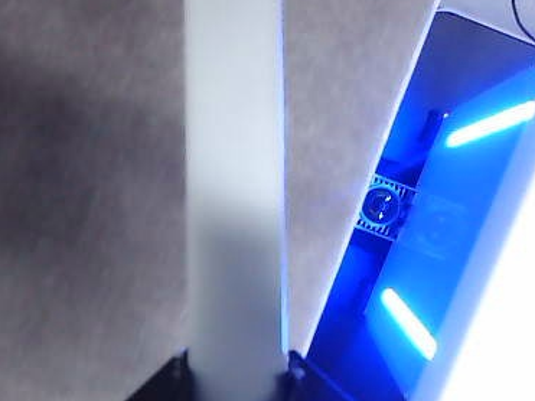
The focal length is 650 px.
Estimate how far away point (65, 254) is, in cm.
21.8
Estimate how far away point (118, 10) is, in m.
0.211
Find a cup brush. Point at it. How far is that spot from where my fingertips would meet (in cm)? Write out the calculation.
Where the fingertips would meet: pixel (236, 374), depth ~ 13.3 cm
Cup brush: pixel (230, 155), depth ~ 11.3 cm
Ahead = object depth - fingertip depth = 11.3 - 13.3 = -2.0 cm
Right of the fingertips ~ -0.1 cm
Down from the fingertips ~ -4.2 cm
Distance = sqrt(ahead**2 + right**2 + down**2) = sqrt((-2.0)**2 + (-0.1)**2 + (-4.2)**2) = 4.7 cm
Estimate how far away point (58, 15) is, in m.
0.211
